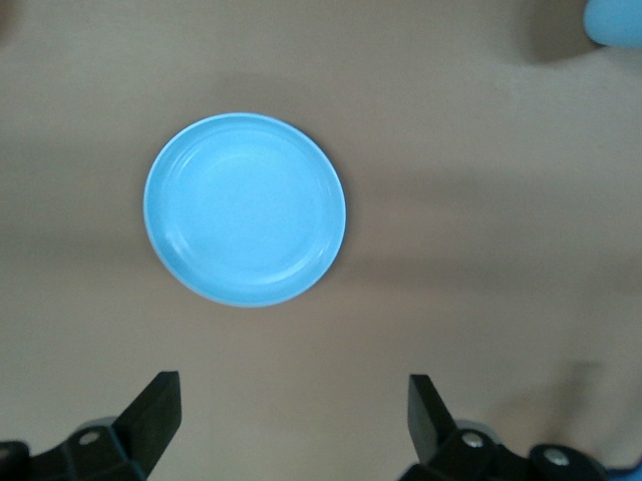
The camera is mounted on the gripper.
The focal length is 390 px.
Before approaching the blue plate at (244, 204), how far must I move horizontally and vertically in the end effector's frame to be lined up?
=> 2.7 in left; 2.8 in up
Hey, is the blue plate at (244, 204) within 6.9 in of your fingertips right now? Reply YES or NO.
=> NO
